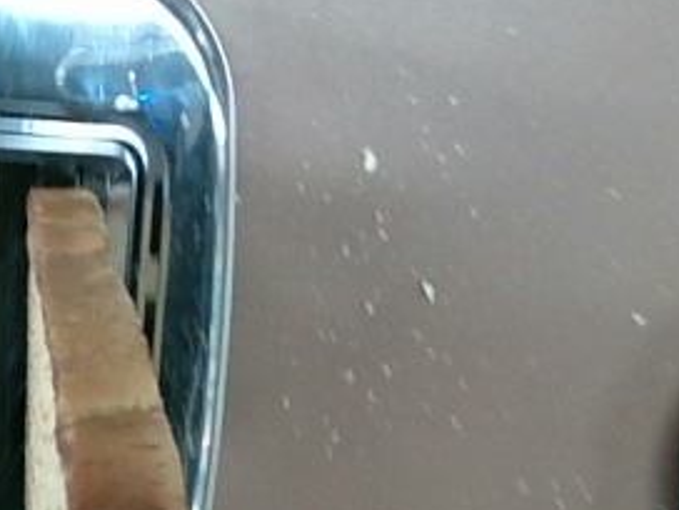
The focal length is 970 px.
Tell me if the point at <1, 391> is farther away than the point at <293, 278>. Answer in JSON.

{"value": false}

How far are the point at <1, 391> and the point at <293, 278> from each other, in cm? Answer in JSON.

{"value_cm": 20.3}

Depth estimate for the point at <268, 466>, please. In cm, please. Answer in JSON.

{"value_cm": 46.2}

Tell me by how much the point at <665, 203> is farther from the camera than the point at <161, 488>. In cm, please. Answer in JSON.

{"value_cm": 32.9}

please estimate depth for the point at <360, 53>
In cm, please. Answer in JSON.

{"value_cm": 42.5}

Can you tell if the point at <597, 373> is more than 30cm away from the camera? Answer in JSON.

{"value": true}

